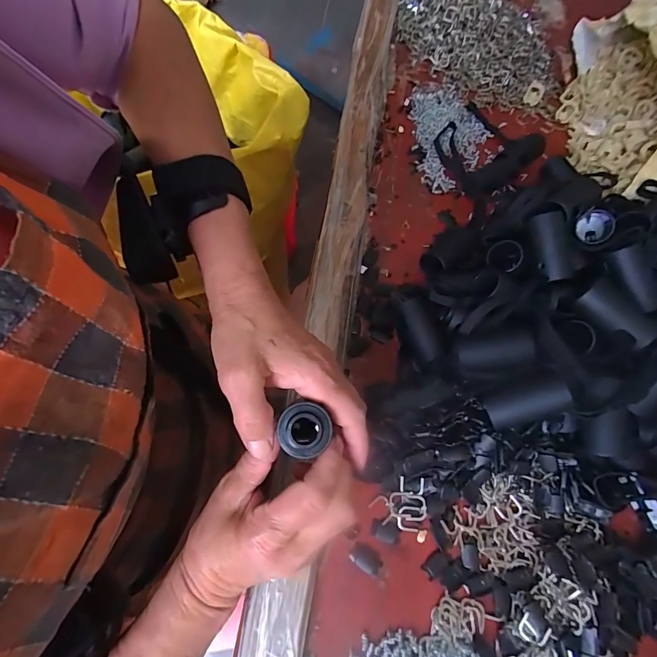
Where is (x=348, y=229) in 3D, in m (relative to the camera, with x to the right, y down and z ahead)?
(0.021, -0.105, 0.411)

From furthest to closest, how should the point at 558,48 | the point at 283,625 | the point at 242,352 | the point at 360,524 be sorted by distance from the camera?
the point at 558,48
the point at 360,524
the point at 283,625
the point at 242,352

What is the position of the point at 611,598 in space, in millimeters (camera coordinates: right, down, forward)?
(212, 203, 291)

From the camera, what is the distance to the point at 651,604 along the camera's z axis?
294 mm

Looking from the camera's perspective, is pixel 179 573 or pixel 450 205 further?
pixel 450 205

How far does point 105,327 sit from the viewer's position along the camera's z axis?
0.576ft

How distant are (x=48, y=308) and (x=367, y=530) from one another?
26.8 centimetres

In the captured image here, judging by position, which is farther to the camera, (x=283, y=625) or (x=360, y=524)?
(x=360, y=524)

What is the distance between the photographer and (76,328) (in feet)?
0.53

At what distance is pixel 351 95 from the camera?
506 mm

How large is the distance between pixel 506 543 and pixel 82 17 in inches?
17.38

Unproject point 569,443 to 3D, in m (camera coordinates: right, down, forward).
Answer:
(0.202, 0.097, 0.325)

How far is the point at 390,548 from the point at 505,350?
0.604 ft

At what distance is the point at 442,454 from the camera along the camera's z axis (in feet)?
1.03

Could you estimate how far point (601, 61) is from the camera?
1.891ft

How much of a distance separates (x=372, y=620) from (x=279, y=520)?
147mm

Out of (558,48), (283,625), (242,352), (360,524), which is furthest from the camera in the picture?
(558,48)

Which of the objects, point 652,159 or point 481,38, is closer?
point 652,159

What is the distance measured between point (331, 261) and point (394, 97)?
1.002 feet

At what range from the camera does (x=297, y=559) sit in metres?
0.21

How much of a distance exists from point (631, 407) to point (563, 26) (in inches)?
27.51

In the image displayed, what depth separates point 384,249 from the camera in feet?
1.39

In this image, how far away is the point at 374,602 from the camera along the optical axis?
11.21 inches
